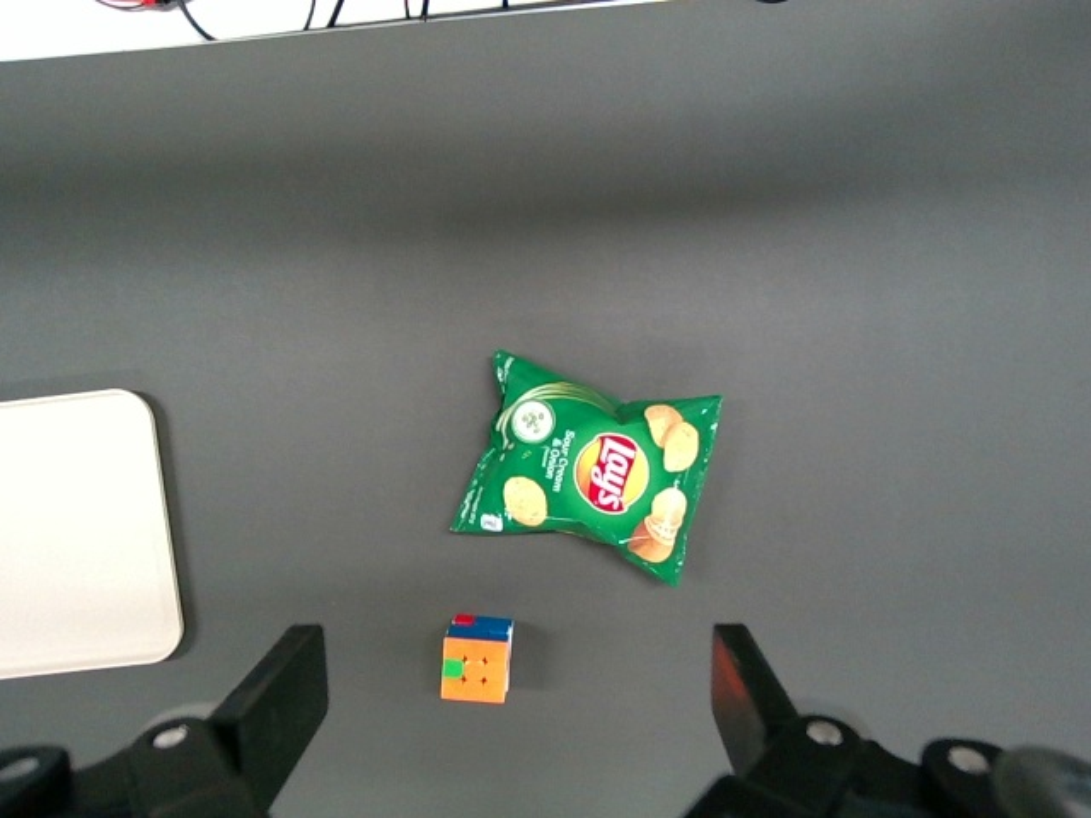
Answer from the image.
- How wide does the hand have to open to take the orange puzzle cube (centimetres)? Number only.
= 5.3
